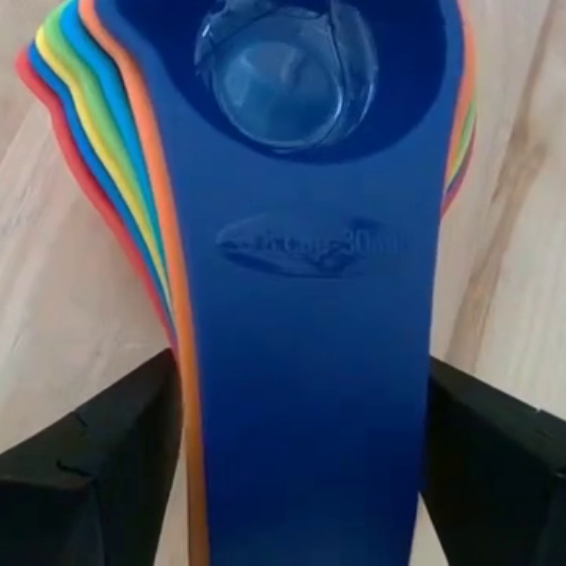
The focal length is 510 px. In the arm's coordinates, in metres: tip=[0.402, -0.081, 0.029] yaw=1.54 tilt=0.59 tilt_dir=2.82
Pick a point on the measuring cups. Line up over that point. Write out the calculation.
Measuring cups: at (286, 95)
Spot straight below the gripper: (290, 376)
Offset right in the picture: about -0.009 m
Offset up in the picture: about 0.045 m
Picture right, in the arm's axes = (cos(yaw), sin(yaw)) = (cos(1.54), sin(1.54)) = (0.031, 1.000)
Picture up, in the arm's axes = (-sin(yaw), cos(yaw)) = (-1.000, 0.031)
Move = offset right * picture right + offset up * picture up = -0.009 * (0.031, 1.000) + 0.045 * (-1.000, 0.031) = (-0.045, -0.008) m
New position = tip + move = (0.402, -0.081) + (-0.045, -0.008) = (0.357, -0.089) m
Length of the move = sqrt((-0.045)^2 + (-0.008)^2) = 0.046 m
Lined up before moving (within 0.02 m)? 0.046 >= 0.02, so no
